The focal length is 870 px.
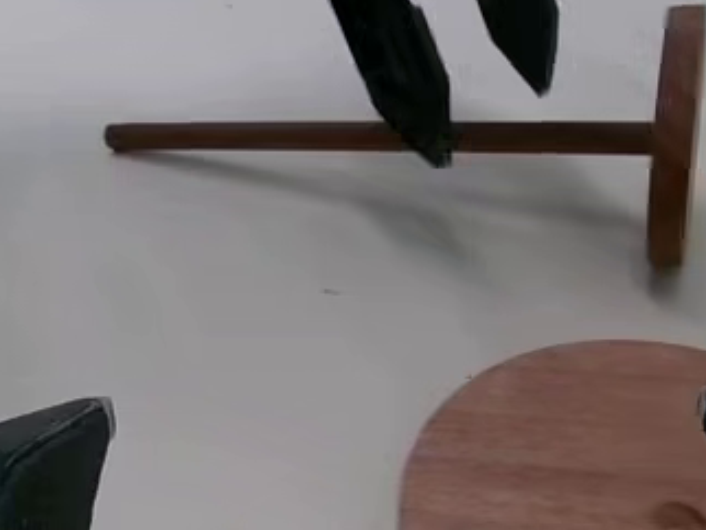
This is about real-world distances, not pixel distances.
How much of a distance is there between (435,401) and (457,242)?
86 mm

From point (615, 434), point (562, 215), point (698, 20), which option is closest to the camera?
point (615, 434)

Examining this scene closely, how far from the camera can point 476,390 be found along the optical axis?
0.823 feet

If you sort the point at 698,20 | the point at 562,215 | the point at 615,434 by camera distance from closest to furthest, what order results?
the point at 615,434 → the point at 698,20 → the point at 562,215

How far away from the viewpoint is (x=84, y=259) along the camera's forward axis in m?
0.325

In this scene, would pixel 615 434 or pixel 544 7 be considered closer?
pixel 615 434

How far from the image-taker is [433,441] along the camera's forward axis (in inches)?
9.23

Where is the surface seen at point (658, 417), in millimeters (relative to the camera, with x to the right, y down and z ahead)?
(86, 43, 243)

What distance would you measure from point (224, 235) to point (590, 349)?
0.477 ft

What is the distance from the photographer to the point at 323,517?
0.743 feet

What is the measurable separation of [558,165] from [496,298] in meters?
0.099

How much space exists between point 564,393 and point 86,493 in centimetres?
18.5

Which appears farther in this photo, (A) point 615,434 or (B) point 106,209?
(B) point 106,209

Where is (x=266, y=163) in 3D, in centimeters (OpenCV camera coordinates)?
(-3.8, -4.4, 38.2)

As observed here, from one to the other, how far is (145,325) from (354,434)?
8.7 cm

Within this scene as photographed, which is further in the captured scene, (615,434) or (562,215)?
(562,215)

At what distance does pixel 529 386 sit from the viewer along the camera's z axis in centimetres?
25.2

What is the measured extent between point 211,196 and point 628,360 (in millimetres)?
180

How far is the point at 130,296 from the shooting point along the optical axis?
12.03 inches

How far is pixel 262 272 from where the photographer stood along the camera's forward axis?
0.317 m

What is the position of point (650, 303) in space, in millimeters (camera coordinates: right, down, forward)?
(102, 14, 303)

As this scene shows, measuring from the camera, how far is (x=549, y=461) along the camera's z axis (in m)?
0.229

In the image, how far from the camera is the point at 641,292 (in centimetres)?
30.7
